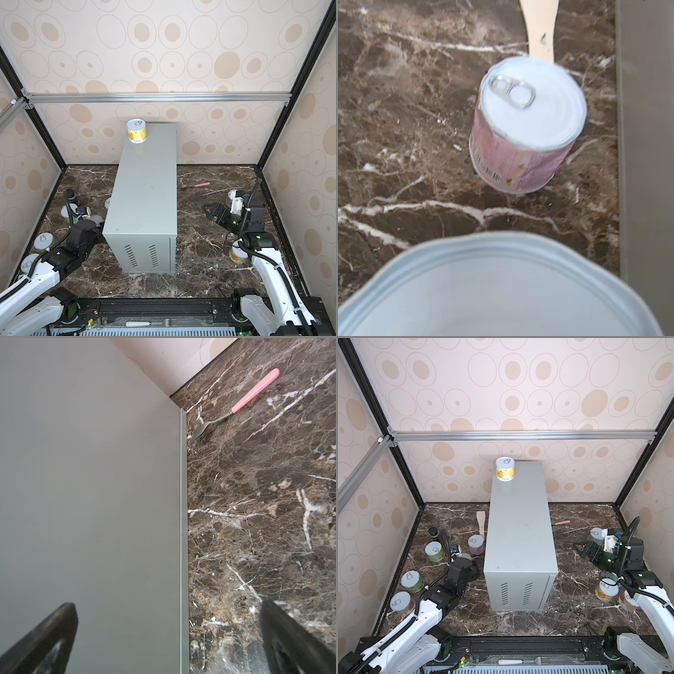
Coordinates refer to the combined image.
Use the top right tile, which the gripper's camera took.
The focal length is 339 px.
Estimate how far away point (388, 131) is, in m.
0.27
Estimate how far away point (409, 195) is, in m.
0.25
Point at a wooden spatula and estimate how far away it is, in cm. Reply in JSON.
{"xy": [537, 10], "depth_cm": 36.9}
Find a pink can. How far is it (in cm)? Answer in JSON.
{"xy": [526, 124], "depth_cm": 22.3}
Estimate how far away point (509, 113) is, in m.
0.22
